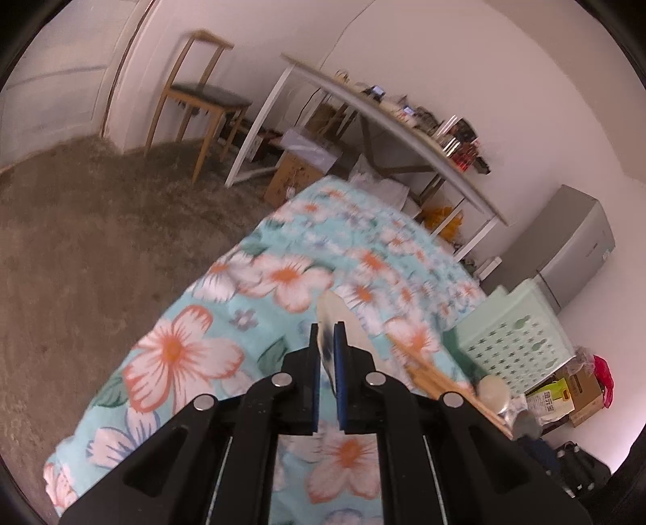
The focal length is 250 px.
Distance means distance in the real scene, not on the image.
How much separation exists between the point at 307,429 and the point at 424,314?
23.5 cm

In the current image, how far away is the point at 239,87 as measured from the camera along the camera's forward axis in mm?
1246

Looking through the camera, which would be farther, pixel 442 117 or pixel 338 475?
pixel 442 117

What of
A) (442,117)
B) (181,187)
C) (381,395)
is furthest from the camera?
(442,117)

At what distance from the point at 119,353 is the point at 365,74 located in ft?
7.88

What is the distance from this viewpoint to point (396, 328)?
0.21 m

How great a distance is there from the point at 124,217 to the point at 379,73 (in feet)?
6.98

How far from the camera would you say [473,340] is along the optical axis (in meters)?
0.25

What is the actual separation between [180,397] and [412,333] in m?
0.20

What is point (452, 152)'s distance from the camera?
3.603ft

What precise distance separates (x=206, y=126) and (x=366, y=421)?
179.1 cm

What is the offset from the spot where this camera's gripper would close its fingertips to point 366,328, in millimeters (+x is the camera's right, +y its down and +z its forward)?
(37, 13, 71)

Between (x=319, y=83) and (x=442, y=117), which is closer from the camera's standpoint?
(x=319, y=83)

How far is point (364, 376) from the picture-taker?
7.5 cm

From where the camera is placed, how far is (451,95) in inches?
58.20

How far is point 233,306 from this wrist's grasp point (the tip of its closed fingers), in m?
0.06

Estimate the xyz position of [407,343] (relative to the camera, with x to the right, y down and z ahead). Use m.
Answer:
(0.078, 0.066, 0.213)

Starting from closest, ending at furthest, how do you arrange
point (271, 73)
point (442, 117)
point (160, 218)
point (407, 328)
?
point (407, 328)
point (160, 218)
point (271, 73)
point (442, 117)

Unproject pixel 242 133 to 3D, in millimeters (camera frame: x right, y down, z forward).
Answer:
(-537, -922, 1398)

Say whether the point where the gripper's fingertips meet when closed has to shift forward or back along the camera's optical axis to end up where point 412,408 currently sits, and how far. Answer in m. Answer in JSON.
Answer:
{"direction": "back", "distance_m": 0.070}

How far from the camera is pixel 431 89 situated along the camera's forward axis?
1.51 meters

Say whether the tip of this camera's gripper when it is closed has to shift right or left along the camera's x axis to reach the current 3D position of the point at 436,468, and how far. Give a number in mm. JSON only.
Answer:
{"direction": "right", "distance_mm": 34}

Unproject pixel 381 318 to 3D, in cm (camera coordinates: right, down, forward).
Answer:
(5.1, 4.0, 21.1)

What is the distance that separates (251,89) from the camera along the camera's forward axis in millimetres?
1364

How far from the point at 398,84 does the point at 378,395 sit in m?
2.30

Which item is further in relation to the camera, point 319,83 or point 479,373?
point 319,83

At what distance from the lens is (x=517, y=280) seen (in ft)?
5.16
